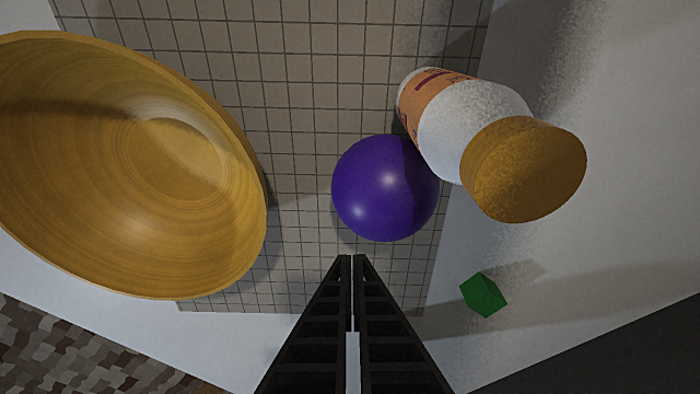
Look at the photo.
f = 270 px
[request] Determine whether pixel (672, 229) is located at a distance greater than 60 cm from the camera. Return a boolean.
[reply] false
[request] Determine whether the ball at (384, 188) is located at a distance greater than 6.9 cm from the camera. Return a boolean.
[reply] true
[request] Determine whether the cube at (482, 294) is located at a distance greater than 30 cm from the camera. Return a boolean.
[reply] false
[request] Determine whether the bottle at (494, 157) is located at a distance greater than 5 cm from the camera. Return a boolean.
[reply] true
